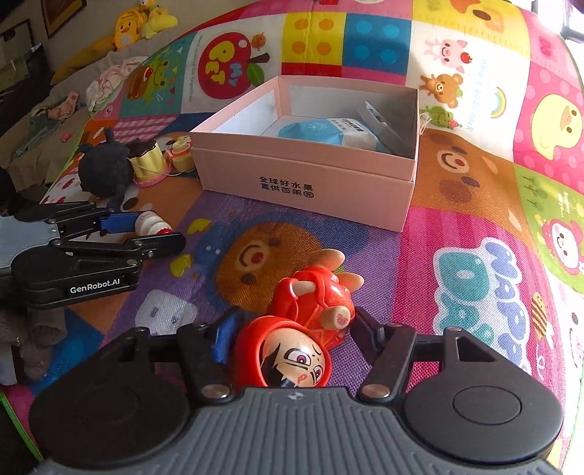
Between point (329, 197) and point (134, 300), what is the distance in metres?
0.178

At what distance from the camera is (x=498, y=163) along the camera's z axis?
0.311 metres

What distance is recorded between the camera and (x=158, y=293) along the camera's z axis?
191 millimetres

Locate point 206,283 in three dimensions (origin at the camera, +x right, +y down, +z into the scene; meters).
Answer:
(-0.067, 0.028, 0.196)

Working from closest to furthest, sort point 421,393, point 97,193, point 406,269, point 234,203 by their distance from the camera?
point 421,393
point 406,269
point 234,203
point 97,193

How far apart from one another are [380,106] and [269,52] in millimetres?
212

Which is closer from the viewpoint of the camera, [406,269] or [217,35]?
[406,269]

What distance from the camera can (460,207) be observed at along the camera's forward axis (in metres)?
0.222

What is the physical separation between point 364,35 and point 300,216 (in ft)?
1.025

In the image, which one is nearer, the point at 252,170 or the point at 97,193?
the point at 252,170

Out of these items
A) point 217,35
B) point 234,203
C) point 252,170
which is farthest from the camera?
point 217,35

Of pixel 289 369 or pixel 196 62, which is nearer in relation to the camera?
pixel 289 369

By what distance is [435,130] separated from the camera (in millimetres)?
331

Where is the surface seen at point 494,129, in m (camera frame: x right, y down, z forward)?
(0.314, -0.183, 0.314)

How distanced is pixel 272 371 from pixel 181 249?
150mm

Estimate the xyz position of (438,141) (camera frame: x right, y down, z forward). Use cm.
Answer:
(19.1, -14.0, 30.7)

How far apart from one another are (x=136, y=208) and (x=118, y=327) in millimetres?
150

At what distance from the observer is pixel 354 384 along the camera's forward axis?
139 millimetres

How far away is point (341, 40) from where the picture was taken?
320mm

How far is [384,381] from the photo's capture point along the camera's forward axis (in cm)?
5.9

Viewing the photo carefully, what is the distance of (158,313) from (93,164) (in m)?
0.211

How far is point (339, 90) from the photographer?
312mm

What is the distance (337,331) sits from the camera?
11.6 cm
